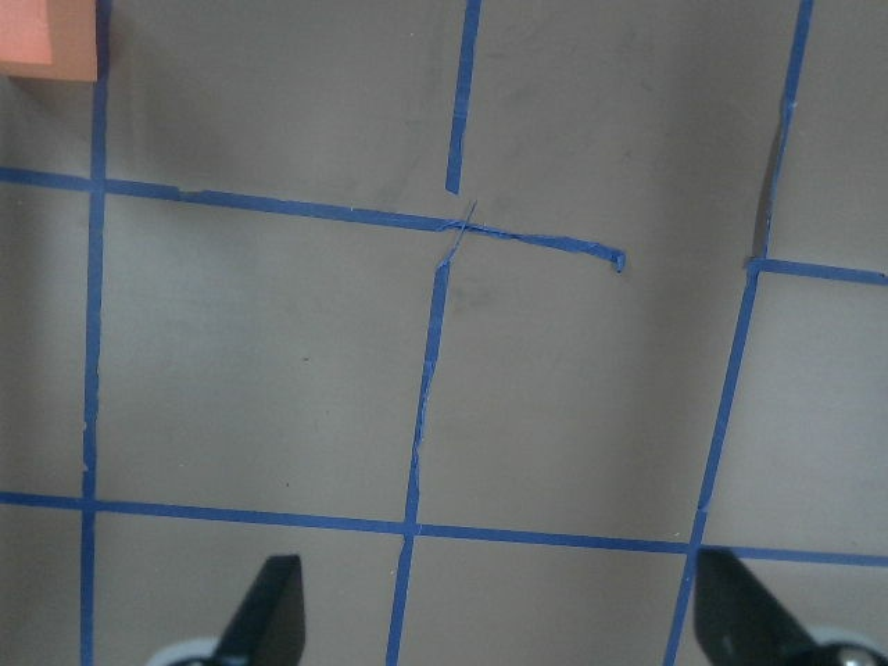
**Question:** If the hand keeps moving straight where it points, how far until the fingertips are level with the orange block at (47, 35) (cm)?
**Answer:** 23.1 centimetres from the fingertips.

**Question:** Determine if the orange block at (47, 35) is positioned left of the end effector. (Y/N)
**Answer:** Y

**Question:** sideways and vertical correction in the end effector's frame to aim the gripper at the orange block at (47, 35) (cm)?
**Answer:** The gripper should go 24.6 centimetres to the left and 20.9 centimetres up.

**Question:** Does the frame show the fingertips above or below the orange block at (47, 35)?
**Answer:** The fingertips appear below the orange block at (47, 35) in the frame.

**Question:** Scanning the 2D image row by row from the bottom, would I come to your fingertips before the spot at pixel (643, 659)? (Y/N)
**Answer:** N.

